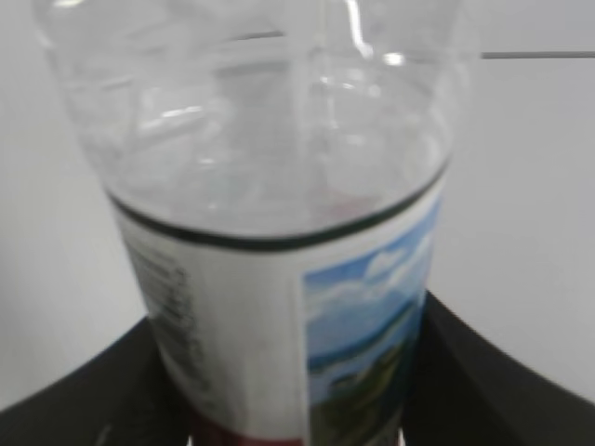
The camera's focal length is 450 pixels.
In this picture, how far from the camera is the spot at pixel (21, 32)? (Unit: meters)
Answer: 0.194
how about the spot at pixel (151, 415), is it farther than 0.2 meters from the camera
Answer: No.
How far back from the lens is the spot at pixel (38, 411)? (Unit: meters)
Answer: 0.065
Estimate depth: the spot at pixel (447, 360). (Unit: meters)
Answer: 0.078
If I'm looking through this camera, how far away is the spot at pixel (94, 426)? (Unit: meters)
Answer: 0.060
